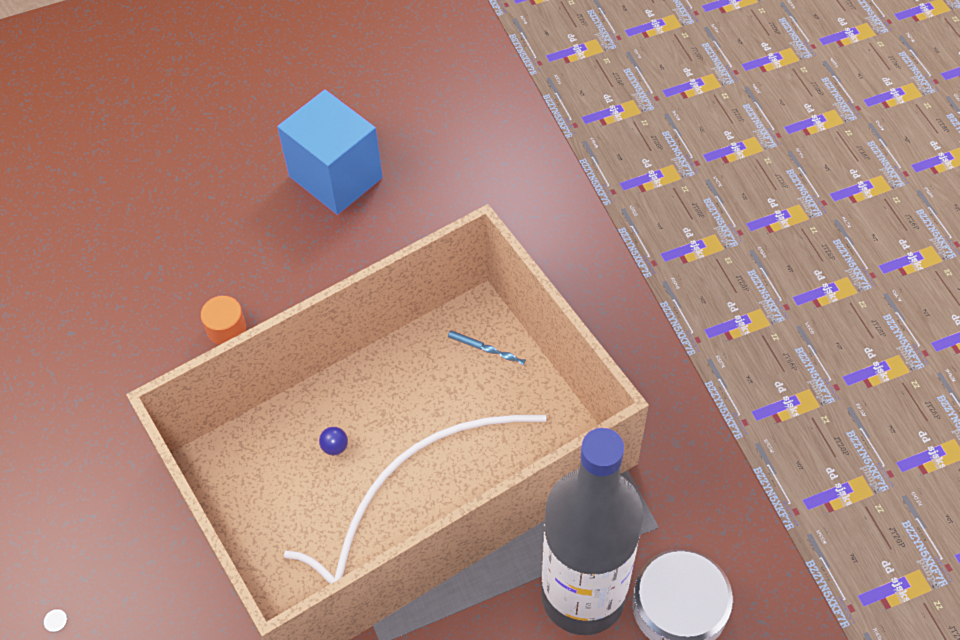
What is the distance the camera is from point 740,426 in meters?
1.999

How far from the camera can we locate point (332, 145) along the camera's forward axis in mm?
1352

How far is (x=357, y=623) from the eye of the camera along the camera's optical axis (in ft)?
3.771

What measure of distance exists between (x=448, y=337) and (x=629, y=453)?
226 mm

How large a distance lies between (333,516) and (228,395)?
0.498 ft

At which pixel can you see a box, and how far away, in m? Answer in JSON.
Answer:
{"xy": [331, 151], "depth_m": 1.348}

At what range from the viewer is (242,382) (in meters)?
1.243

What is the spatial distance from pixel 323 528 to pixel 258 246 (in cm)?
33.3

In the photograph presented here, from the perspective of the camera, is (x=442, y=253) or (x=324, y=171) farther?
(x=324, y=171)

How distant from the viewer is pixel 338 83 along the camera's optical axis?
4.952 ft

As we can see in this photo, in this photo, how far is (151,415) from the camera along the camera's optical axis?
1.199 meters

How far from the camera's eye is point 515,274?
4.170ft

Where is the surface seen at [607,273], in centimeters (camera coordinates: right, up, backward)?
(13.2, 4.8, -136.6)

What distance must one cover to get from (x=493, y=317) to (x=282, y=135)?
0.960 ft

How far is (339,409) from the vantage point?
4.220ft

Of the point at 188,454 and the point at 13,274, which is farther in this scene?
the point at 13,274

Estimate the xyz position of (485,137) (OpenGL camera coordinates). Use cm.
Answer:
(0.6, 20.3, -146.3)
